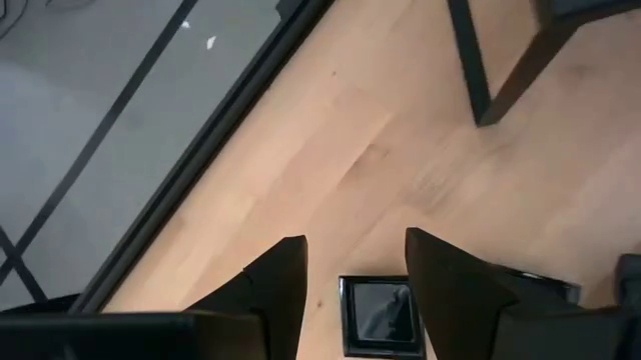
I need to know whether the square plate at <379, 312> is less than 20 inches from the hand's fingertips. yes
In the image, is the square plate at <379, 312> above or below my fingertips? below
